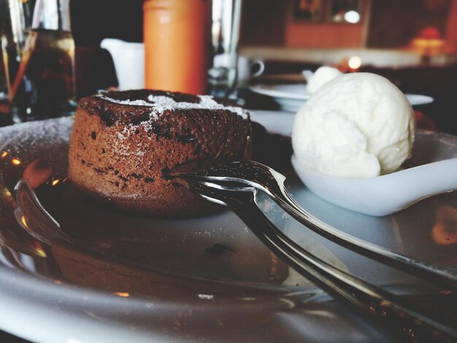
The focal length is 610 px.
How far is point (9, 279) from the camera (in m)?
0.17
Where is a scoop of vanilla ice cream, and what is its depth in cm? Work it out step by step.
Location: (355, 127)
Edge pixels: (292, 140), (413, 115)
Size in pixels = √((413 − 292)² + (140 − 115)²) = 124 px
Physical size ≈ 5.2 cm
Distance = focal length × physical size ÷ size in pixels = 610 × 5.2 ÷ 124 = 25.6 cm
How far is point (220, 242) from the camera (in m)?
0.21
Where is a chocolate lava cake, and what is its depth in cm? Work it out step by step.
Location: (152, 148)
Edge pixels: (69, 158), (250, 133)
Size in pixels = √((250 − 69)² + (158 − 133)²) = 183 px
Physical size ≈ 7.1 cm
Distance = focal length × physical size ÷ size in pixels = 610 × 7.1 ÷ 183 = 23.7 cm
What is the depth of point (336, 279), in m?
0.17
